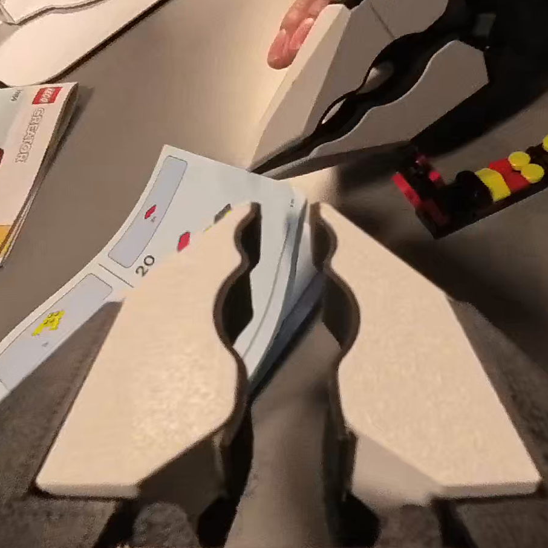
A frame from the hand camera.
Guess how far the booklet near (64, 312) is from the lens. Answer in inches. ~8.1 in.
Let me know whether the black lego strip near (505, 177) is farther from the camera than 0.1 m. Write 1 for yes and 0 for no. 1
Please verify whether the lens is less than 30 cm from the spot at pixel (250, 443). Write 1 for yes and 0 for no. 1
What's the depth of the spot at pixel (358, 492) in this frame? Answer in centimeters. ~7.8 cm.
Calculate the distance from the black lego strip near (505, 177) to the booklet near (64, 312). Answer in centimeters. ~18.5 cm.
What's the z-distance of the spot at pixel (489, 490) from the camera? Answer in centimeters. ~6.3 cm.
